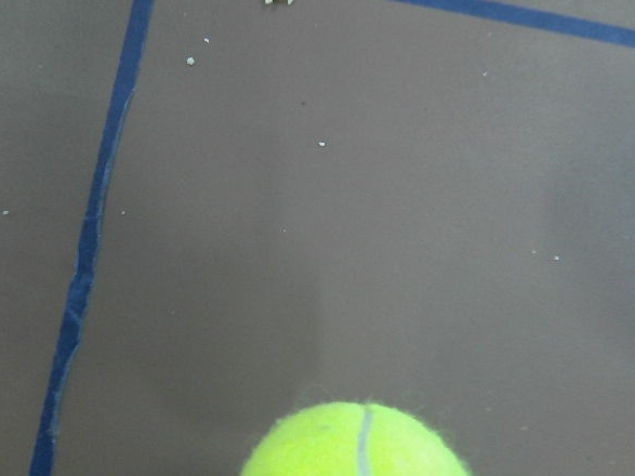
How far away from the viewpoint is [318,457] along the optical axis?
14.5cm

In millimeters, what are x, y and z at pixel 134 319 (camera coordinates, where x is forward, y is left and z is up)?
(228, 83, -37)

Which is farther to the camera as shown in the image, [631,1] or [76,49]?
[631,1]

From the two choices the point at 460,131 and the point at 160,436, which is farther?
the point at 460,131

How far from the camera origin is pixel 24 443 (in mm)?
220

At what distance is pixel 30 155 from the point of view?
233 mm

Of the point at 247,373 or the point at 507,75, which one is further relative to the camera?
the point at 507,75

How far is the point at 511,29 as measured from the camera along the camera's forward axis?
254mm

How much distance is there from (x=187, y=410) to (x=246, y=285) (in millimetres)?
62

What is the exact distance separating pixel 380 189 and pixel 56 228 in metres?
0.152

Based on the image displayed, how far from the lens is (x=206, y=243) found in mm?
234

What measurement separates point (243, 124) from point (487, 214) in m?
0.125

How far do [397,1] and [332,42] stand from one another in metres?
0.040

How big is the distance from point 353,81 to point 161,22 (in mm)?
98

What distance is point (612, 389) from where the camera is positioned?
239mm

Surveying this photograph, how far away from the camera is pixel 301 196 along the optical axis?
9.42 inches

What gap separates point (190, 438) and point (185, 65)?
174mm

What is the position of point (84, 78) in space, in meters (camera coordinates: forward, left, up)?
(0.238, 0.111, 0.076)

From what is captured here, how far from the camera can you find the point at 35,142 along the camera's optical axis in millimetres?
234

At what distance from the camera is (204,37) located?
0.244 meters

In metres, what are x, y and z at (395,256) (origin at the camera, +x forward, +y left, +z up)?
(0.239, -0.037, -0.009)
